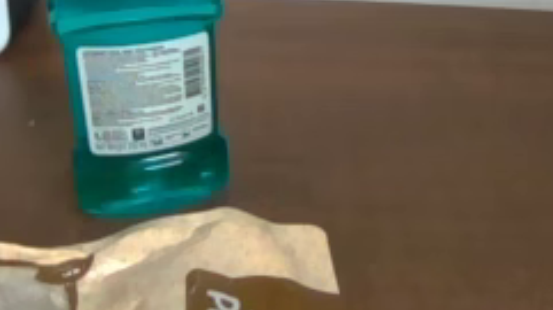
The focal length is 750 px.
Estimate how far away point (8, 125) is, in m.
0.439
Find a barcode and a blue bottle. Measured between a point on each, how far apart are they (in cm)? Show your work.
Barcode: at (198, 51), depth: about 34.6 cm
Blue bottle: at (136, 5), depth: about 32.0 cm
Gap in the image plane: about 2.8 cm
Depth gap = 34.6 - 32.0 = 2.6 cm
Straight-line distance = sqrt(gap in the image plane^2 + depth gap^2) = sqrt(2.8^2 + 2.6^2) = 3.8 cm
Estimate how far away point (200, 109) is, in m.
0.361
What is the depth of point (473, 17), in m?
0.621
